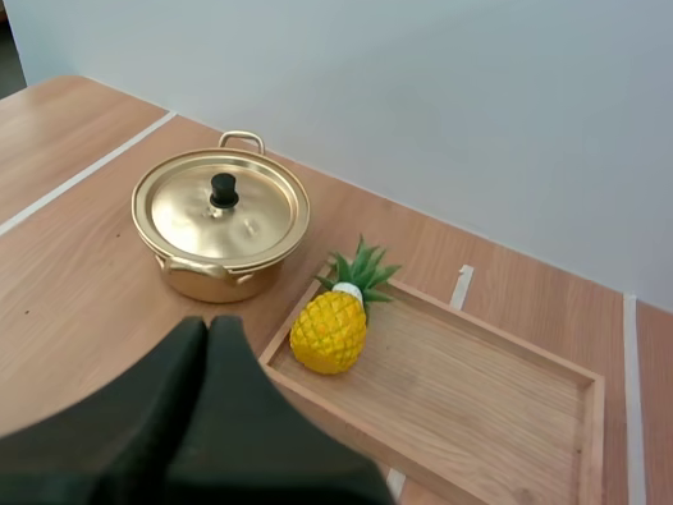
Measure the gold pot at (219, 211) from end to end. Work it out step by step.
Physical size ≈ 16.7 cm
Edge pixels: (187, 152), (266, 288)
Size in pixels = √((266 − 187)² + (288 − 152)²) = 157 px
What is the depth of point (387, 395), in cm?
41.2
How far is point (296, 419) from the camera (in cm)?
6.9
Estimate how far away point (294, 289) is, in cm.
50.3
